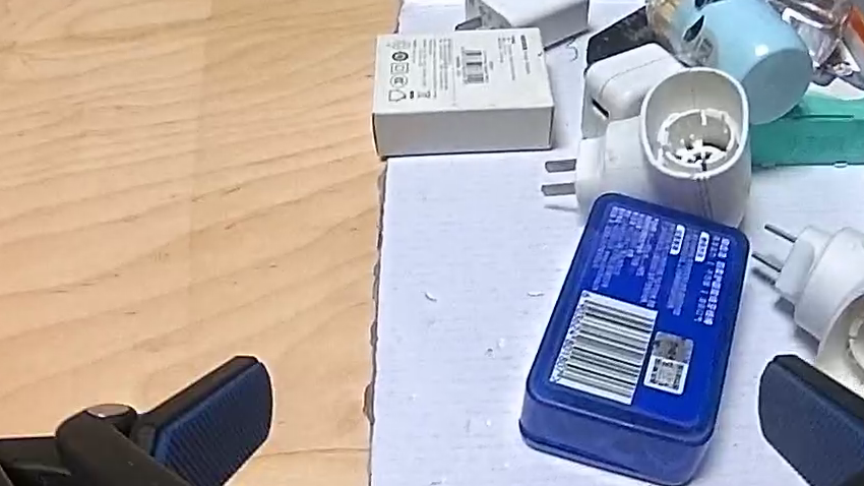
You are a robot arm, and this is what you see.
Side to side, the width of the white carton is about 73mm.
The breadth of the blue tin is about 56mm.
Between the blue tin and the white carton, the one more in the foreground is the blue tin.
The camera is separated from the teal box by 308mm.
